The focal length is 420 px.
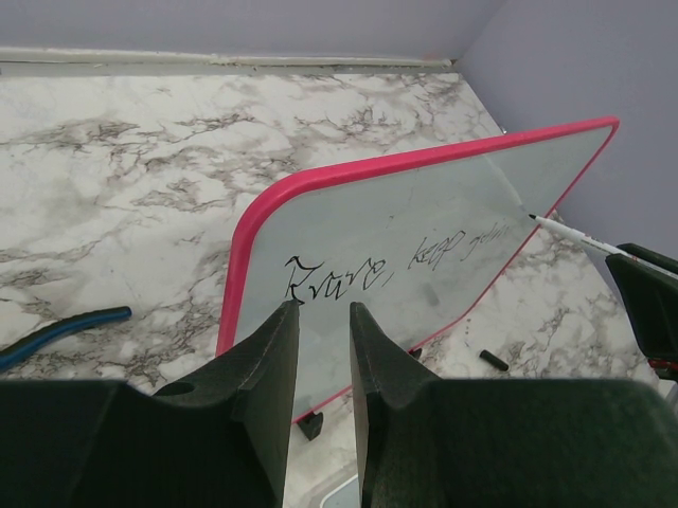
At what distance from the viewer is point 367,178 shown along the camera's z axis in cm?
16.4

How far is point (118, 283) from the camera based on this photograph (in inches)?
14.51

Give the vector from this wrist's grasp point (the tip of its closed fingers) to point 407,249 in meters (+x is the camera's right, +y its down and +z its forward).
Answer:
(0.045, -0.025, 0.094)

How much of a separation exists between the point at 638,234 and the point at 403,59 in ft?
1.730

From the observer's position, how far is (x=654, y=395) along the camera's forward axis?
0.111 ft

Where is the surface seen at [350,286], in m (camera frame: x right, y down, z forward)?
(0.004, 0.015, 0.228)

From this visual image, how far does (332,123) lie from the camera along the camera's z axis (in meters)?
0.600

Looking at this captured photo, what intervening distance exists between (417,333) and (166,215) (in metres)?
0.278

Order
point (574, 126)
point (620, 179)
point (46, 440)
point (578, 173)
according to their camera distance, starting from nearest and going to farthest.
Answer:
point (46, 440)
point (574, 126)
point (578, 173)
point (620, 179)

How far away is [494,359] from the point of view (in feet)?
1.732

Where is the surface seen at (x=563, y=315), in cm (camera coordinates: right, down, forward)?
(34.7, 9.0, 64.9)

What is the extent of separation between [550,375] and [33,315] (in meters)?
0.603

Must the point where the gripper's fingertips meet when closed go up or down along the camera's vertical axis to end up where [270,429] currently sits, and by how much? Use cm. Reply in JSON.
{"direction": "down", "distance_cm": 1.9}

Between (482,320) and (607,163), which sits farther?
(607,163)

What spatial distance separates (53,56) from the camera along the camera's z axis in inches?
17.09

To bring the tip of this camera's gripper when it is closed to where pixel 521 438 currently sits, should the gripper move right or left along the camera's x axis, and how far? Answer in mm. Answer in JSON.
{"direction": "right", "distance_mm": 20}

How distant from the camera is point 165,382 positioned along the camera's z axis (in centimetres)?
35.1

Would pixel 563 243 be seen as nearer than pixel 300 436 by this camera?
No

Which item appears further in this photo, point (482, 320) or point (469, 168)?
point (482, 320)

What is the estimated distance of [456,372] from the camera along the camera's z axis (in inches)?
19.72

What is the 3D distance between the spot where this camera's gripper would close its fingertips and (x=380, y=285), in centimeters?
11.1

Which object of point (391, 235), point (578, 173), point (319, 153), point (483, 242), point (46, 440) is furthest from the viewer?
point (319, 153)

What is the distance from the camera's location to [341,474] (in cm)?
38.4

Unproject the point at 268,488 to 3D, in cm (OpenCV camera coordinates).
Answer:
(-1.6, 5.0, 9.0)

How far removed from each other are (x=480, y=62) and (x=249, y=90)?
1.798ft

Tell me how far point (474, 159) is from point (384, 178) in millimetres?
67

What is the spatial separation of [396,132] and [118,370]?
514 millimetres
